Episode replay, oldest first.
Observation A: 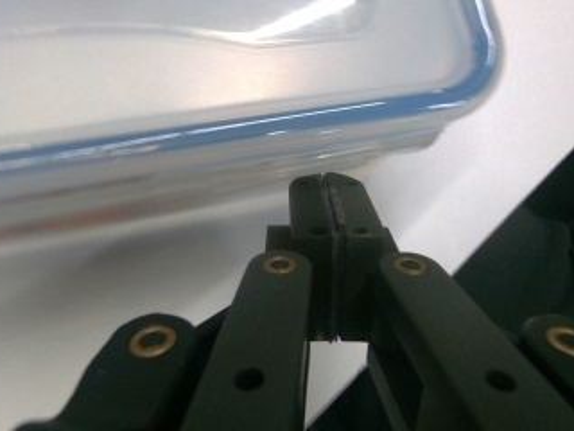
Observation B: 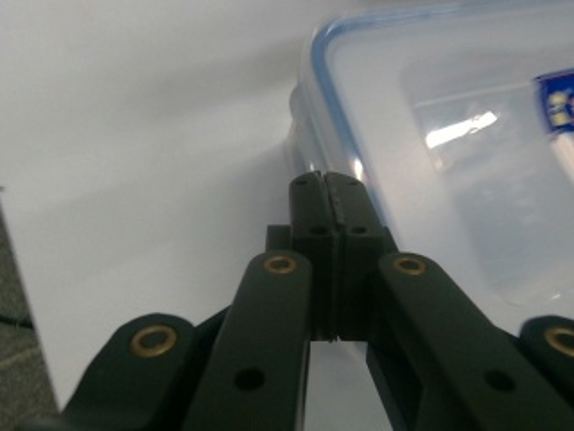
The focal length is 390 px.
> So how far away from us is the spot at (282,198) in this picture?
17.0 cm.
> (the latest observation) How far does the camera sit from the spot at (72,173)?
15.7 cm.
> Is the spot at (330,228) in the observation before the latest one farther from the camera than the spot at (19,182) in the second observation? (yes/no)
No.
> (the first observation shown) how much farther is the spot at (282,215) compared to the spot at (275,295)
6.3 cm.
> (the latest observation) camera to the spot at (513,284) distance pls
17.4 cm.
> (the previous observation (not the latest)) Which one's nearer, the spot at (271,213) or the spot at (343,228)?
The spot at (343,228).
